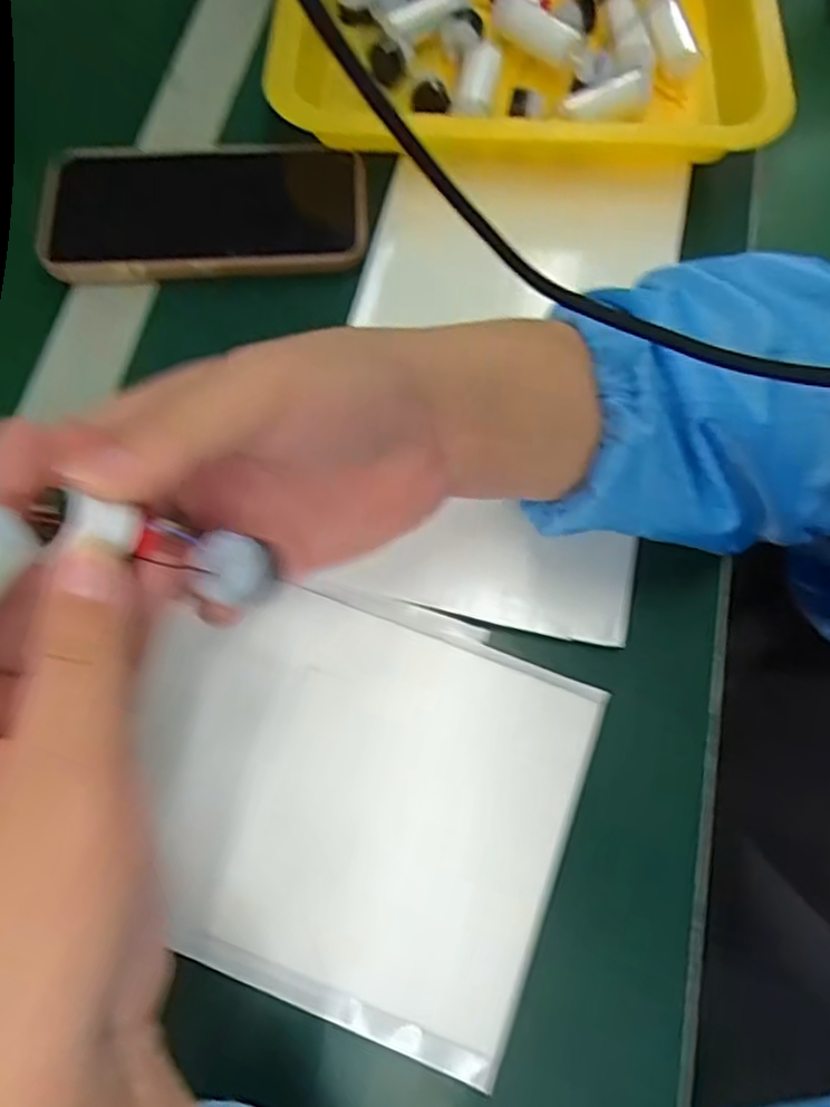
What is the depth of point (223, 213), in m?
0.39
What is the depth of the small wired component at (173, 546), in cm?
20.9
